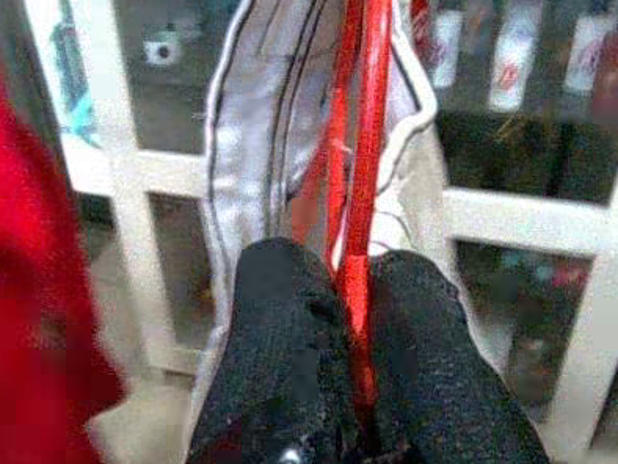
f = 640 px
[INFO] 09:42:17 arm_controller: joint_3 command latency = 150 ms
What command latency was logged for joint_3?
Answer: The logged command latency for joint_3 was 150 ms.
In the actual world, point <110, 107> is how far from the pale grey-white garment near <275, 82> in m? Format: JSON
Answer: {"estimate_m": 0.775}
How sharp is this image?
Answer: Blurry and grainy
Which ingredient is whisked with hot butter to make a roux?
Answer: Flour
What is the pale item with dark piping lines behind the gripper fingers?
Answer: It looks like a piece of fabric, possibly a garment or bag.
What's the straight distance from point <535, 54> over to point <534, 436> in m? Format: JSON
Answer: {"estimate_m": 0.752}
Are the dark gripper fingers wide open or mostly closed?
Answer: Mostly closed
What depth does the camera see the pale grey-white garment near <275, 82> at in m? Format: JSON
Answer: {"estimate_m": 0.145}
